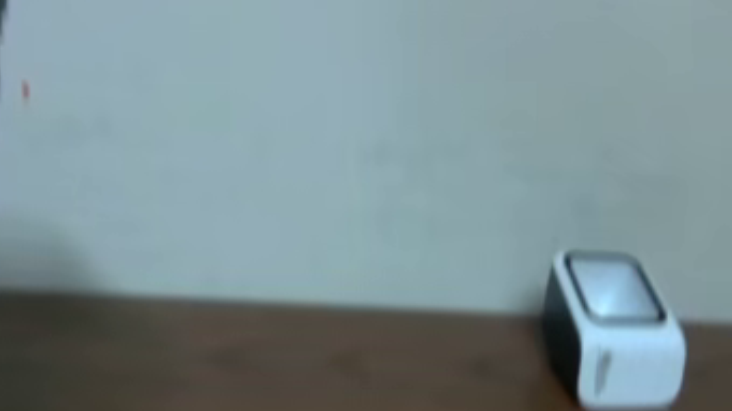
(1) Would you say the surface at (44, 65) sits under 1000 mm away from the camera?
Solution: Yes.
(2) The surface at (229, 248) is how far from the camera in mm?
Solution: Approx. 633 mm.
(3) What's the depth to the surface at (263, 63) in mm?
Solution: Approx. 586 mm.
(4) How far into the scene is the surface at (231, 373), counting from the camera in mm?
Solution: Approx. 531 mm.
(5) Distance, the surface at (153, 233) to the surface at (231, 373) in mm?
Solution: Approx. 159 mm.
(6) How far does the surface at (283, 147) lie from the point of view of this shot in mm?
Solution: Approx. 607 mm.
